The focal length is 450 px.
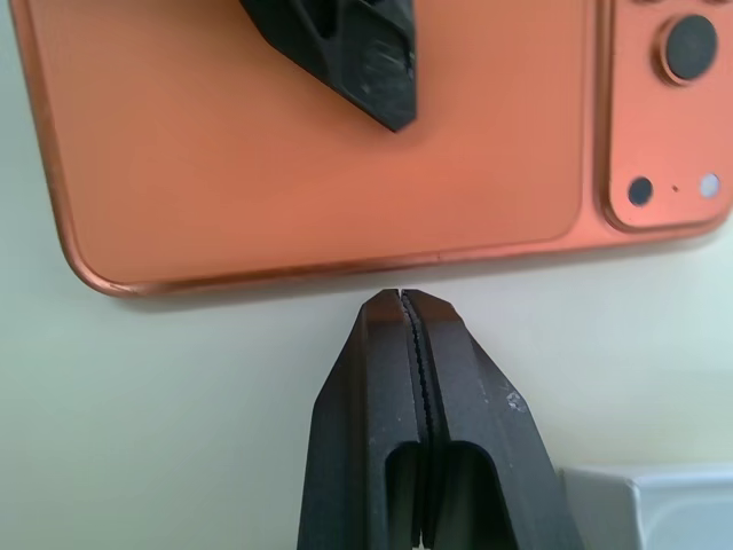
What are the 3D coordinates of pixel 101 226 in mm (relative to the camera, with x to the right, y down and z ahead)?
(-51, -10, 89)

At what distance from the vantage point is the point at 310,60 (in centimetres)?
8.1

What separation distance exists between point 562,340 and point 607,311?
0.54 inches

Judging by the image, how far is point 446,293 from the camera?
99 mm

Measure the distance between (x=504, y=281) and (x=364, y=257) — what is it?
0.033 metres

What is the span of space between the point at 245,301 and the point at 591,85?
0.293ft

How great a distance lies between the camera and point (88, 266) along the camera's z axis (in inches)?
3.55

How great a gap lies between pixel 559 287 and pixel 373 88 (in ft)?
0.199

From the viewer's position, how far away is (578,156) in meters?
0.101

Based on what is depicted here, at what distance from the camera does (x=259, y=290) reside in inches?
3.76

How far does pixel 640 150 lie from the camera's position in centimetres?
10.1

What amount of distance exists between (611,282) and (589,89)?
44mm

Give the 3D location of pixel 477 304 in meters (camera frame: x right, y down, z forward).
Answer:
(0.026, 0.007, 0.100)

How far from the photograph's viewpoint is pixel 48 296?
90 millimetres

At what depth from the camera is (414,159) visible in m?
0.095

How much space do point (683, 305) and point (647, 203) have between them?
0.027m

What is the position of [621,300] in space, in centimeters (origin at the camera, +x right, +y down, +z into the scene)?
(6.1, 0.6, 10.6)

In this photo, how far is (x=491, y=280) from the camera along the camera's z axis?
4.01 inches
